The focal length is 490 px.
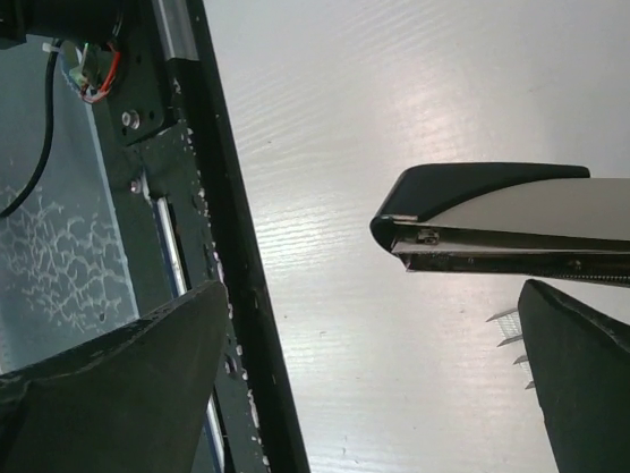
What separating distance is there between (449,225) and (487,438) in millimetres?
155

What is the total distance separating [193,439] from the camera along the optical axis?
0.414 feet

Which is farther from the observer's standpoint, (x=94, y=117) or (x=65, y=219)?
(x=65, y=219)

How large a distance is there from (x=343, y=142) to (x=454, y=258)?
0.145m

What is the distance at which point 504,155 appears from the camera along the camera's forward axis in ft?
0.666

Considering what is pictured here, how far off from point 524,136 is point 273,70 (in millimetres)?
154

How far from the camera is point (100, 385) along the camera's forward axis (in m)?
0.085

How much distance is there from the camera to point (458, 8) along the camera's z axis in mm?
207

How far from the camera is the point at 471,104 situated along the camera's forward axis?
210mm

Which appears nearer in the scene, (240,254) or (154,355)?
(154,355)

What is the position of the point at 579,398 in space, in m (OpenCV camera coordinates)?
(0.058, 0.036, 0.100)

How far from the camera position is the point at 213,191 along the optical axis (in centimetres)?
34.5

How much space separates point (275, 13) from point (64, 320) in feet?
1.326

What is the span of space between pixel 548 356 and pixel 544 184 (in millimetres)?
46

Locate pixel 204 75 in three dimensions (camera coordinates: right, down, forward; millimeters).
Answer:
(-74, -110, 342)

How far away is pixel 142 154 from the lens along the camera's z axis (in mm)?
386

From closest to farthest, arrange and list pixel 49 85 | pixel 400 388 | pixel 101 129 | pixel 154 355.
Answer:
pixel 154 355 < pixel 400 388 < pixel 101 129 < pixel 49 85

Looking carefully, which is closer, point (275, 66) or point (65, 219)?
point (275, 66)

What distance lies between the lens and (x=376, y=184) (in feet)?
0.823

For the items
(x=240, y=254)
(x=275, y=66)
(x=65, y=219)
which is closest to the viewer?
(x=275, y=66)

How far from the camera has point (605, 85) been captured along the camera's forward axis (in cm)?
17.2

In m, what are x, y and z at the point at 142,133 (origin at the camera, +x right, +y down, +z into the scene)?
(-0.124, -0.075, 0.372)

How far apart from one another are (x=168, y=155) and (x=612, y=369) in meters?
0.333
